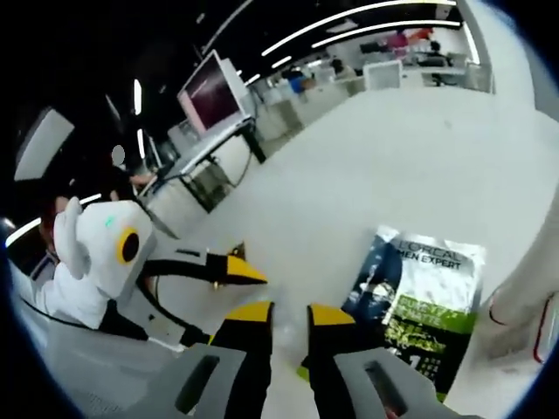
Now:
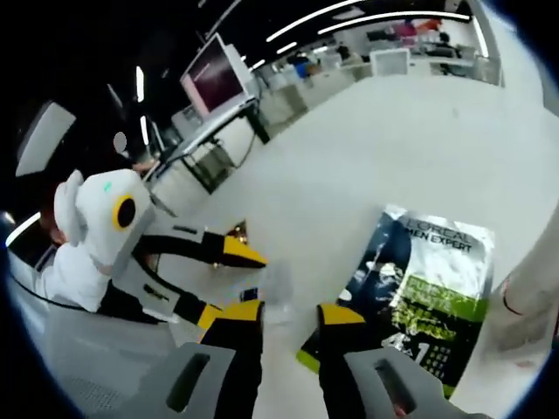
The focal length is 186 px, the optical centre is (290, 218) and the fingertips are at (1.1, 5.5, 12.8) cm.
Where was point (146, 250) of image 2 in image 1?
[147, 273]
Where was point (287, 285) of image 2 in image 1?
[287, 307]
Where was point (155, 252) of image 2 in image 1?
[156, 274]
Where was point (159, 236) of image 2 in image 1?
[162, 261]
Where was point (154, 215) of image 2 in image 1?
[156, 240]
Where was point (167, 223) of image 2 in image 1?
[169, 247]
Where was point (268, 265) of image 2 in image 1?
[269, 285]
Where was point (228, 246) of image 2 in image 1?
[231, 267]
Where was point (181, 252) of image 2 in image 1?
[183, 273]
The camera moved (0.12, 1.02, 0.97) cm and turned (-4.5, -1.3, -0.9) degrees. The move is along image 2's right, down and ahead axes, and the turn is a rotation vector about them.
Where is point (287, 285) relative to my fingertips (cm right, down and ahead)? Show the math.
In image 1: (287, 307)
Lens distortion: small
With the camera's turn undone = (287, 307) rotated by (4.5, 1.3, 0.9) degrees = (290, 290)
Disparity in y = 290 − 285 = 5 px, too small to triangulate
Depth by eye ≈ 16.0 cm
Right of the camera ≈ -0.3 cm
Down from the camera ≈ 6.0 cm
From the fingertips = (right, down, depth) − fingertips = (-0.3, 6.0, 16.0) − (1.1, 5.5, 12.8) = (-1.4, 0.5, 3.2) cm
Between the fingers? no
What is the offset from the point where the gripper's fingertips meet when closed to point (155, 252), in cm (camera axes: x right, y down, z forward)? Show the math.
In image 1: (156, 274)
Lens distortion: too large to triangulate
Depth by eye ≈ 15.2 cm
Right of the camera ≈ -13.9 cm
Down from the camera ≈ 3.5 cm
From the fingertips = (right, down, depth) − fingertips = (-13.9, 3.5, 15.2) − (1.1, 5.5, 12.8) = (-15.0, -2.0, 2.4) cm
Between the fingers? no
